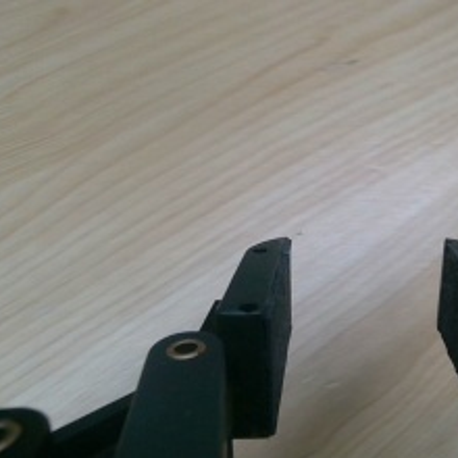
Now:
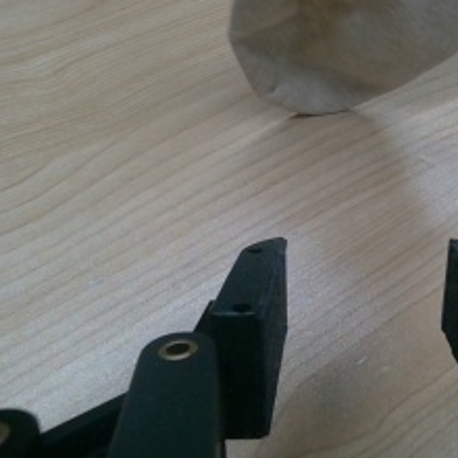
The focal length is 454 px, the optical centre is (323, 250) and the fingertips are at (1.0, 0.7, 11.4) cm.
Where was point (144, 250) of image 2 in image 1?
[95, 276]
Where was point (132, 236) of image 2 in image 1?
[83, 261]
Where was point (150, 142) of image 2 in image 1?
[100, 166]
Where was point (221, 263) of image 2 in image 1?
[173, 284]
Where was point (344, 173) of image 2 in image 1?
[295, 188]
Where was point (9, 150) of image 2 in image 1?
out of view
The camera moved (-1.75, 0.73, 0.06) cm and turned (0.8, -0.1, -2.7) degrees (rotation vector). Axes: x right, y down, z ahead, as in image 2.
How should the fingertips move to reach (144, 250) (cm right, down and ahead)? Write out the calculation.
Match in image 1: (95, 276)
Lens distortion: small
Corrected for the turn = (95, 276) rotated by (-0.8, 0.1, 2.7) degrees = (95, 272)
Shift in x = 95 - 144 = -49 px
Pixels from centre = 95 - 323 = -228 px
Depth = (focal length * move right - pixels from centre * move ahead) / shift = (454 * (-1.75) - (-228) * 0.06) / (-49) = (-794.5 - (-13.68)) / (-49) = -780.82 / (-49) = 15.9 cm
Right of the camera = (x - centre x) * depth / focal length = (144 - 323) * 15.9 / 454 = -6.3 cm
Down from the camera = (y - centre y) * depth / focal length = (250 - 250) * 15.9 / 454 = 0.0 cm
Offset = (right, down, depth) - fingertips = (-6.3, 0.0, 15.9) - (1.0, 0.7, 11.4) = (-7.3, -0.7, 4.5) cm
Is that point where the fingertips would close? no
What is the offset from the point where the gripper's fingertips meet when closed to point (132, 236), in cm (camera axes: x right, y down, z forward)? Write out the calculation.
Match in image 1: (83, 261)
Lens distortion: small
Corrected for the turn = (83, 261) rotated by (-0.8, 0.1, 2.7) degrees = (84, 256)
Shift in x = 84 - 132 = -48 px
Pixels from centre = 84 - 323 = -239 px
Depth = (focal length * move right - pixels from centre * move ahead) / shift = (454 * (-1.75) - (-239) * 0.06) / (-48) = (-794.5 - (-14.34)) / (-48) = -780.16 / (-48) = 16.3 cm
Right of the camera = (x - centre x) * depth / focal length = (132 - 323) * 16.3 / 454 = -6.9 cm
Down from the camera = (y - centre y) * depth / focal length = (236 - 250) * 16.3 / 454 = -0.5 cm
Offset = (right, down, depth) - fingertips = (-6.9, -0.5, 16.3) - (1.0, 0.7, 11.4) = (-7.9, -1.2, 4.9) cm
Is that point where the fingertips would close? no
